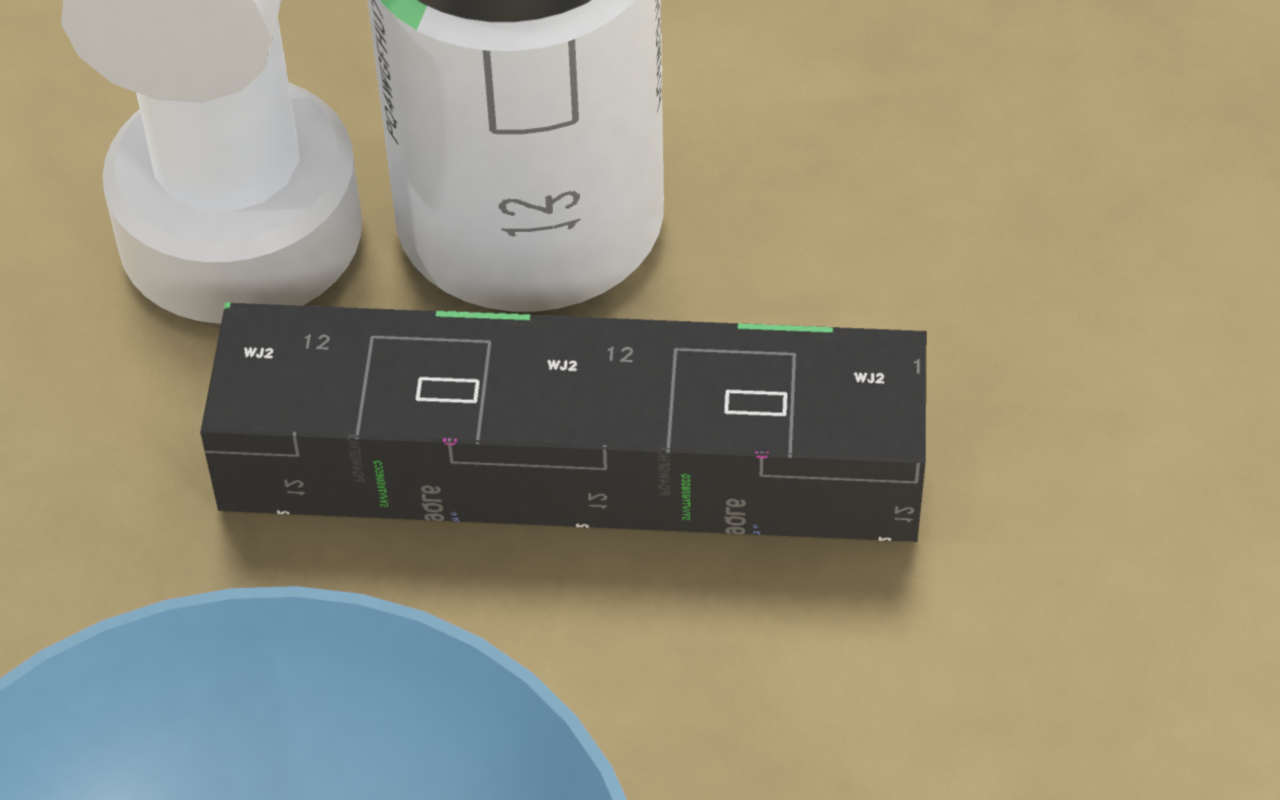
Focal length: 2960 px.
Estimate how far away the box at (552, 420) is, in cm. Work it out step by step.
Real size ≈ 18.8 cm
Opposite edges: (205, 407), (925, 436)
Size in the image = √((925 − 205)² + (436 − 407)²) = 721 px
Depth = focal length × real size / size in the image = 2960 × 18.8 / 721 = 77.2 cm
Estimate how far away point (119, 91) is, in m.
0.894
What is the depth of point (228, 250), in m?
0.812
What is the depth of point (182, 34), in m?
0.750
